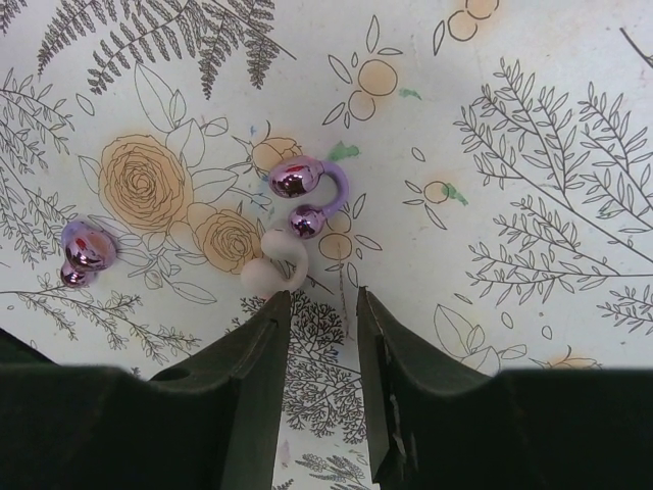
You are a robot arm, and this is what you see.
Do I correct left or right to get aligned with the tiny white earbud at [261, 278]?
left
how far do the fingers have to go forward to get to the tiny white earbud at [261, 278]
13 millimetres
